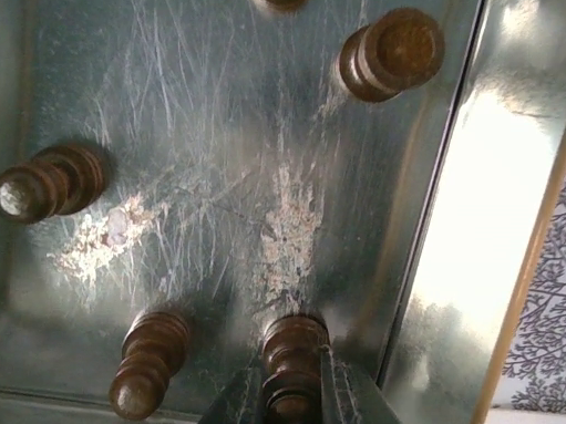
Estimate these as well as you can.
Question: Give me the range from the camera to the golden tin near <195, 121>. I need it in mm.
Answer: Its depth is about 115 millimetres.

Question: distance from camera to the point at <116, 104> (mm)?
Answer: It's about 114 millimetres away.

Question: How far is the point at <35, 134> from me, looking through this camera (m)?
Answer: 0.115 metres or so.

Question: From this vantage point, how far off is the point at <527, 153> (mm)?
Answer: 108 millimetres, roughly.

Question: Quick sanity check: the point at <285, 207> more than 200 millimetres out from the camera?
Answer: no

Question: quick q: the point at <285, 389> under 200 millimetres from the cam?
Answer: yes

